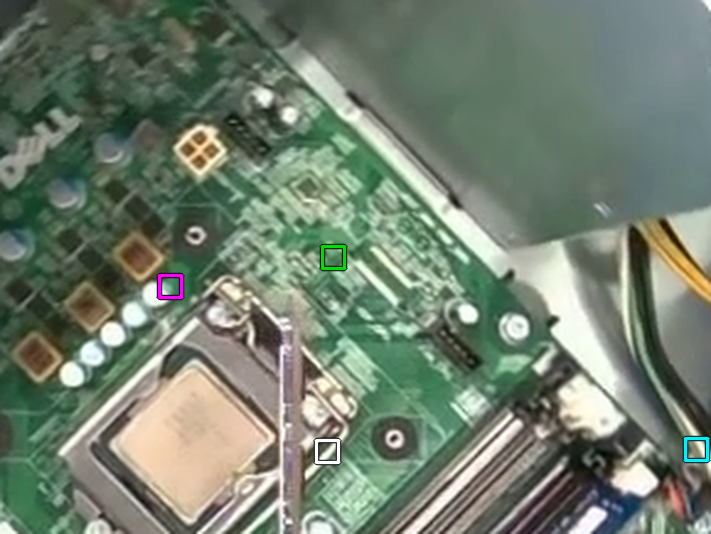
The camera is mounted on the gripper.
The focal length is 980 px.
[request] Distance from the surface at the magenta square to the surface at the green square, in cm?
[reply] 4.4 centimeters
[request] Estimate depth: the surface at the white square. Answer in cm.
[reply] 25.4 centimeters
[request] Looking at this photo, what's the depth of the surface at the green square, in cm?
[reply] 26.1 centimeters
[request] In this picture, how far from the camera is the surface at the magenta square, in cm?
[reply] 25.3 centimeters
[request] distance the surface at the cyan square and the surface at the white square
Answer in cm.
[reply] 9.7 centimeters
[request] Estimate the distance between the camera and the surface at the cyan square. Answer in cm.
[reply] 26.6 centimeters
